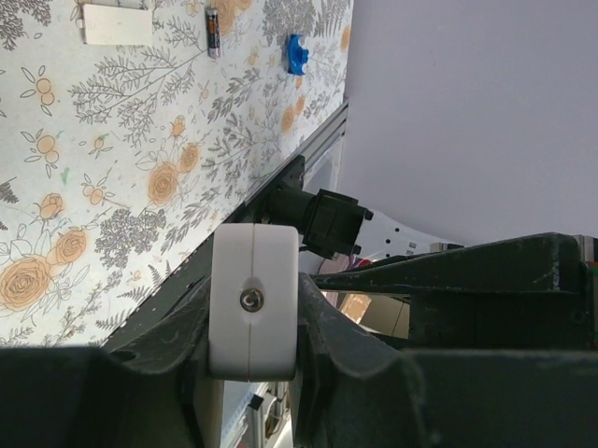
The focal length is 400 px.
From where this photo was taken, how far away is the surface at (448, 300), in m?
0.201m

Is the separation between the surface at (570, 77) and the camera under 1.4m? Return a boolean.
True

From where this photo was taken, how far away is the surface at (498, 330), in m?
0.176m

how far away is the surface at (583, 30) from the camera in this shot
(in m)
0.595m

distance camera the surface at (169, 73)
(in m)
0.335m

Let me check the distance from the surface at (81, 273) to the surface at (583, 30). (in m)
0.713m

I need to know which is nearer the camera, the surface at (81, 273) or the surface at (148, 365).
The surface at (148, 365)

